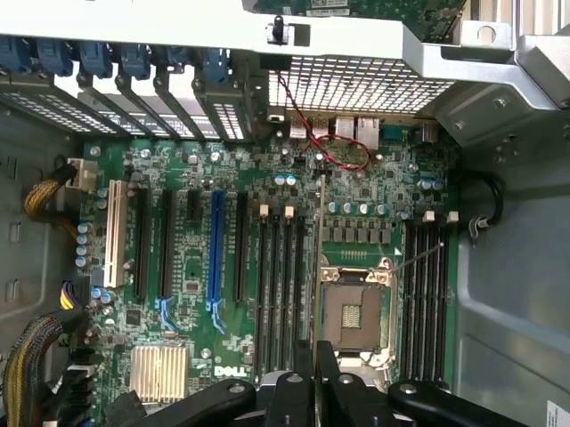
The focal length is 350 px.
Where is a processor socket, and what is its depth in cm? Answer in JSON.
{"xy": [354, 311], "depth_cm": 29.8}
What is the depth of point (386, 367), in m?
0.293
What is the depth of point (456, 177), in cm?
30.4
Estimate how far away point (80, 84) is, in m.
0.187
